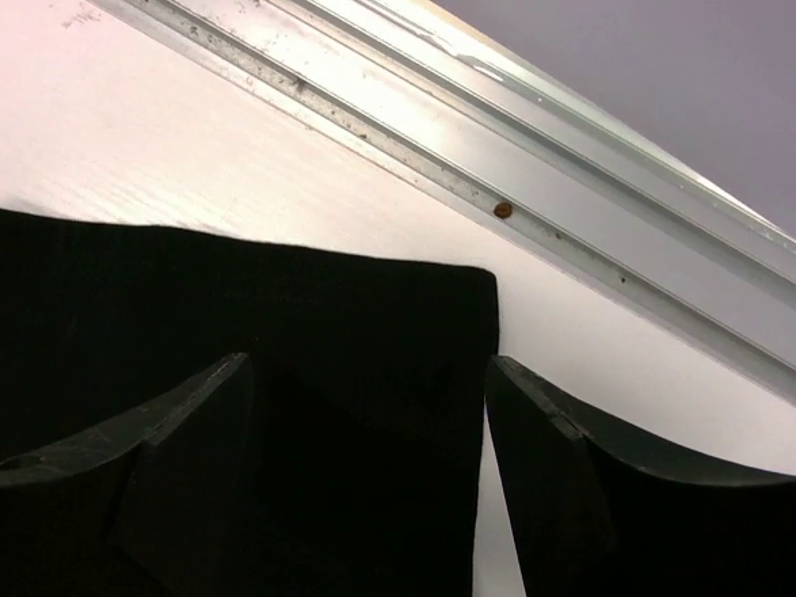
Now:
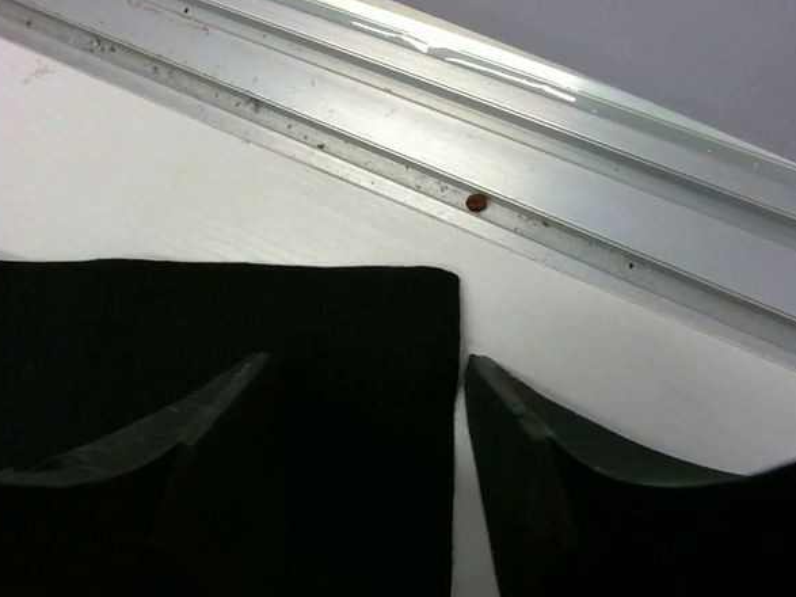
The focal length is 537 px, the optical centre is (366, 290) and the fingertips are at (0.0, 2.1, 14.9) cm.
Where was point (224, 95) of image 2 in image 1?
[267, 70]
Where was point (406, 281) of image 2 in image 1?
[453, 278]
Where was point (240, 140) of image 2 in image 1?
[290, 119]
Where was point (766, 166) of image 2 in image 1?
[724, 206]
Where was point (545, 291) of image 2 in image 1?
[564, 298]
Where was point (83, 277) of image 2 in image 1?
[136, 241]
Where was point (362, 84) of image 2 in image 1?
[408, 84]
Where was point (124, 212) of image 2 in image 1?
[174, 178]
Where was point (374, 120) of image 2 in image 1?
[416, 119]
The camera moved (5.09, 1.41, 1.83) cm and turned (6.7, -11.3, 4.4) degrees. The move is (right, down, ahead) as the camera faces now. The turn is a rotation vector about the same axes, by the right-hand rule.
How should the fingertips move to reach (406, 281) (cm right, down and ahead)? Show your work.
Same point in image 1: (453, 278)
Lens distortion: small
Corrected for the turn = (453, 278) rotated by (-6.7, 11.3, -4.4) degrees = (569, 331)
Parallax in x = 569 − 406 = 163 px
Pixels from centre = 569 − 366 = 203 px
Depth = (focal length × move right − pixels from centre × move ahead) ÷ parallax = (537 × 5.09 − 203 × 1.83) ÷ 163 = (2733.33 − 371.49) ÷ 163 = 2361.84 ÷ 163 = 14.5 cm
Right of the camera = (x − centre x) × depth ÷ focal length = (406 − 366) × 14.5 ÷ 537 = 1.1 cm
Down from the camera = (y − centre y) × depth ÷ focal length = (281 − 290) × 14.5 ÷ 537 = -0.2 cm
From the fingertips = (right, down, depth) − fingertips = (1.1, -0.2, 14.5) − (0.0, 2.1, 14.9) = (1.1, -2.3, -0.4) cm
Between the fingers? no
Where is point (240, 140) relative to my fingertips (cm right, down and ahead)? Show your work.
Same point in image 1: (290, 119)
Lens distortion: small
Corrected for the turn = (290, 119) rotated by (-6.7, 11.3, -4.4) degrees = (387, 189)
Parallax in x = 387 − 240 = 147 px
Pixels from centre = 387 − 366 = 21 px
Depth = (focal length × move right − pixels from centre × move ahead) ÷ parallax = (537 × 5.09 − 21 × 1.83) ÷ 147 = (2733.33 − 38.43) ÷ 147 = 2694.9 ÷ 147 = 18.3 cm
Right of the camera = (x − centre x) × depth ÷ focal length = (240 − 366) × 18.3 ÷ 537 = -4.3 cm
Down from the camera = (y − centre y) × depth ÷ focal length = (140 − 290) × 18.3 ÷ 537 = -5.1 cm
From the fingertips = (right, down, depth) − fingertips = (-4.3, -5.1, 18.3) − (0.0, 2.1, 14.9) = (-4.3, -7.2, 3.4) cm
Between the fingers? no
